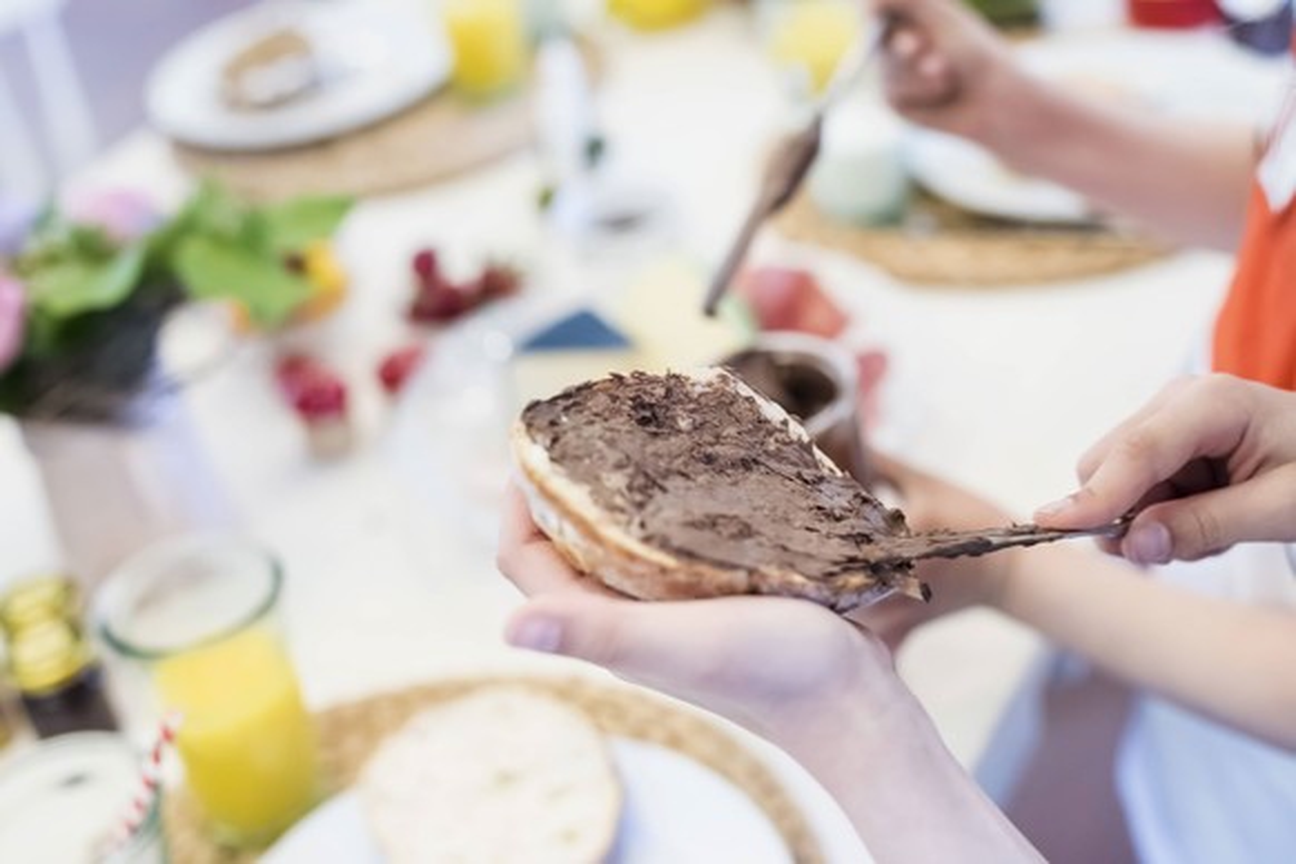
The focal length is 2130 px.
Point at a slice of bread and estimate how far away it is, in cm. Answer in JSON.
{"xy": [700, 493], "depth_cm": 64.9}
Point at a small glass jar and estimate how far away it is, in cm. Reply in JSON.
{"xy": [811, 393], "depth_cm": 85.5}
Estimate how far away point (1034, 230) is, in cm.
117.6
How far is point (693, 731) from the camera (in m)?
0.861
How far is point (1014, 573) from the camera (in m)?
0.833
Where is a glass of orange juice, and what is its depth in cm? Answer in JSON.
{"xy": [221, 678], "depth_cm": 83.6}
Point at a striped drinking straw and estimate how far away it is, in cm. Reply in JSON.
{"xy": [145, 784], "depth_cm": 76.8}
